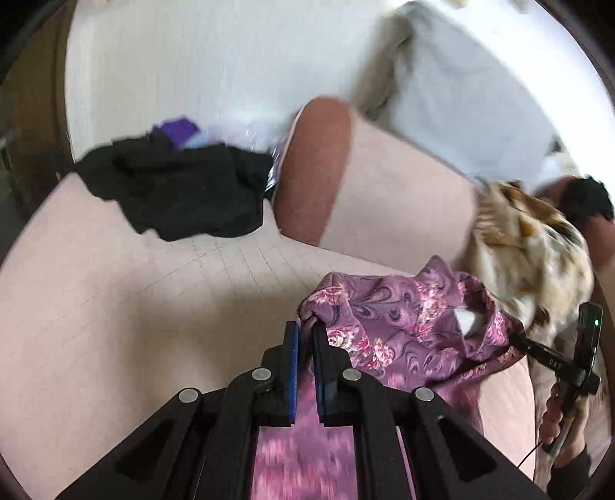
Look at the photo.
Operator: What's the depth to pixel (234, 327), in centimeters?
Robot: 29.9 centimeters.
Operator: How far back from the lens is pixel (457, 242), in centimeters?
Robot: 44.3 centimeters.
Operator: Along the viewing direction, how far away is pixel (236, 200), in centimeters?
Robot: 36.0 centimeters.
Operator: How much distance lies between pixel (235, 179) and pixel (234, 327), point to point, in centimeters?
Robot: 23.2 centimeters.
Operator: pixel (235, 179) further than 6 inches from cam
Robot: Yes.
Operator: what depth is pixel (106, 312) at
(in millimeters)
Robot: 237 millimeters.
